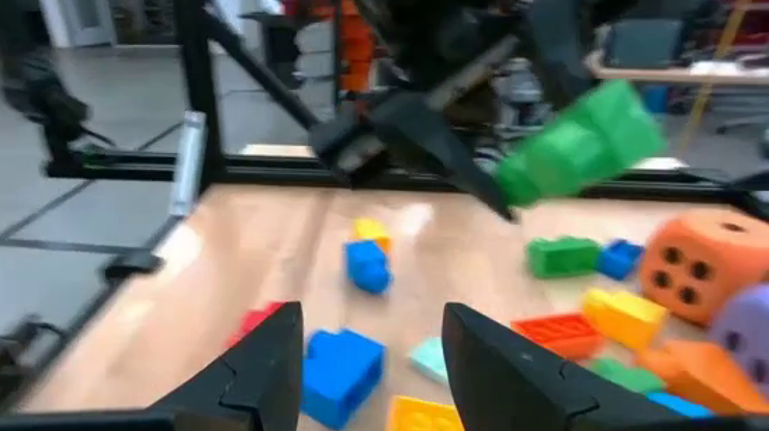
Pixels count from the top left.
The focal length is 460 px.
To get to the green block at (560, 257) in this view, which way must the orange block at (703, 376) slide, left or right?

Left.

Does the green block at (560, 257) measure less than 75mm in width? Answer yes or no.

Yes.

with the orange block at (703, 376) as reference, is the green block at (560, 257) up or down in the image

Up.

